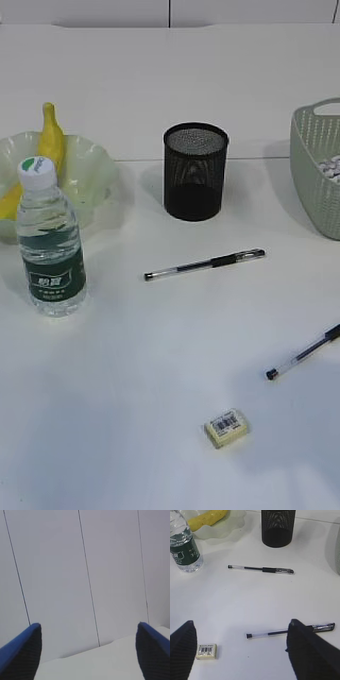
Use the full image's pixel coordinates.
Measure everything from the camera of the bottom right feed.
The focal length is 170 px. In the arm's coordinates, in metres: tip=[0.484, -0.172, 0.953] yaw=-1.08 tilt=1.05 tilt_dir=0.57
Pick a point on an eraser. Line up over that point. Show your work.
Eraser: at (206, 650)
Spot straight below the gripper: (254, 672)
Gap right in the picture ~ -0.076 m
Gap up in the picture ~ 0.035 m
Picture right, in the arm's axes = (cos(yaw), sin(yaw)) = (cos(-1.08), sin(-1.08)) = (0.471, -0.882)
Picture up, in the arm's axes = (-sin(yaw), cos(yaw)) = (0.882, 0.471)
Move = gap right * picture right + gap up * picture up = -0.076 * (0.471, -0.882) + 0.035 * (0.882, 0.471) = (-0.005, 0.084) m
New position = tip + move = (0.484, -0.172) + (-0.005, 0.084) = (0.479, -0.088) m
Length of the move = sqrt((-0.005)**2 + 0.084**2) = 0.084 m
Lined up before the move (within 0.02 m)? 0.084 >= 0.02, so no
